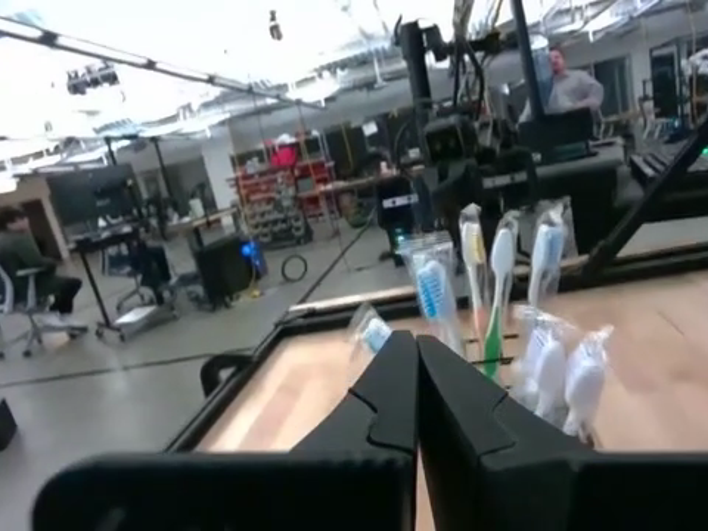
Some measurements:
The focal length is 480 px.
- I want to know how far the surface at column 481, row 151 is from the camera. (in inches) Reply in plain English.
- In this image, the depth of the surface at column 481, row 151 is roughly 22.4 in.
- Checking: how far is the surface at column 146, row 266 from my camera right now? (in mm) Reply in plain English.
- From the viewpoint of this photo, the surface at column 146, row 266 is 3634 mm away.
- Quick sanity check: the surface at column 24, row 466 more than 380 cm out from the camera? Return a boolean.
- False
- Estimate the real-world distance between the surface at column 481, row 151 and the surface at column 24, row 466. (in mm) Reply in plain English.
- The distance from the surface at column 481, row 151 to the surface at column 24, row 466 is 2258 mm.
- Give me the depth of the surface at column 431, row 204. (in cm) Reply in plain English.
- From the lens, the surface at column 431, row 204 is about 55.0 cm away.
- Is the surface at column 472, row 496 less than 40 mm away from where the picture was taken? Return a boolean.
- False
